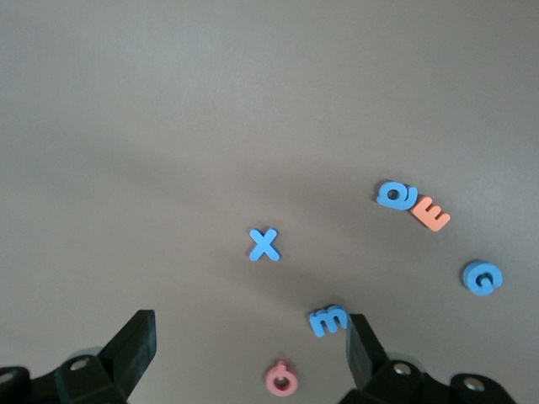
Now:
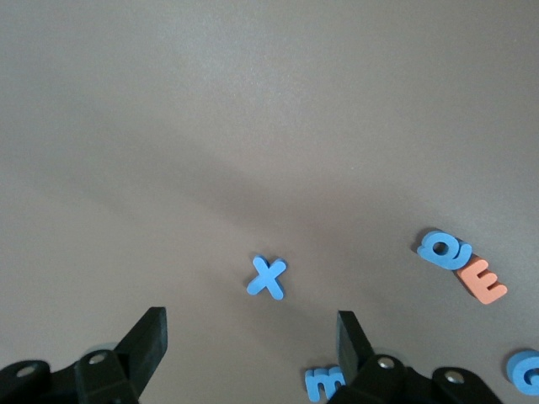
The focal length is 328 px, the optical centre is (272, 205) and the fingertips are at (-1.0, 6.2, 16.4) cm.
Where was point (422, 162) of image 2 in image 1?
[367, 130]
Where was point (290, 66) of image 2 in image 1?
[249, 74]
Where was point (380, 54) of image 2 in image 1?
[317, 51]
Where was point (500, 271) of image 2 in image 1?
[443, 203]
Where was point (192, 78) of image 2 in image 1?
[174, 97]
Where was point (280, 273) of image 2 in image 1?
[273, 239]
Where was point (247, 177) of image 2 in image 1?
[231, 167]
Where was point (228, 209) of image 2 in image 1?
[222, 196]
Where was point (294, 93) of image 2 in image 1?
[256, 94]
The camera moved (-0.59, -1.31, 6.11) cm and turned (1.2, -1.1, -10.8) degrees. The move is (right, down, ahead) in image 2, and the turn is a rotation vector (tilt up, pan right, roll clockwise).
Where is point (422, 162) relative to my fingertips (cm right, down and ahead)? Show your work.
Match in image 1: (367, 130)
Lens distortion: small
Corrected for the turn = (367, 130) rotated by (-1.2, 1.1, 10.8) degrees = (385, 156)
Disparity in x = 385 − 422 = -37 px
Pixels from centre = 385 − 272 = 113 px
Depth = (focal length × move right − pixels from centre × move ahead) / disparity = (328 × (-0.59) − 113 × 6.11) / (-37) = (-193.52 − 690.43) / (-37) = -883.95 / (-37) = 23.9 cm
Right of the camera = (x − centre x) × depth / focal length = (422 − 272) × 23.9 / 328 = 10.9 cm
Down from the camera = (y − centre y) × depth / focal length = (162 − 205) × 23.9 / 328 = -3.1 cm
From the fingertips = (right, down, depth) − fingertips = (10.9, -3.1, 23.9) − (-1.0, 6.2, 16.4) = (11.9, -9.3, 7.5) cm
Would closing now pinch that exact spot? no
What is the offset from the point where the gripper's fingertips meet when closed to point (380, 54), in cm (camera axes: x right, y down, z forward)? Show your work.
Match in image 1: (317, 51)
Lens distortion: small
Corrected for the turn = (317, 51) rotated by (-1.2, 1.1, 10.8) degrees = (350, 70)
Disparity in x = 350 − 380 = -30 px
Pixels from centre = 350 − 272 = 78 px
Depth = (focal length × move right − pixels from centre × move ahead) / disparity = (328 × (-0.59) − 78 × 6.11) / (-30) = (-193.52 − 476.58) / (-30) = -670.1 / (-30) = 22.3 cm
Right of the camera ≈ 7.5 cm
Down from the camera ≈ -10.5 cm
From the fingertips = (right, down, depth) − fingertips = (7.5, -10.5, 22.3) − (-1.0, 6.2, 16.4) = (8.5, -16.7, 5.9) cm
Would closing now pinch that exact spot? no
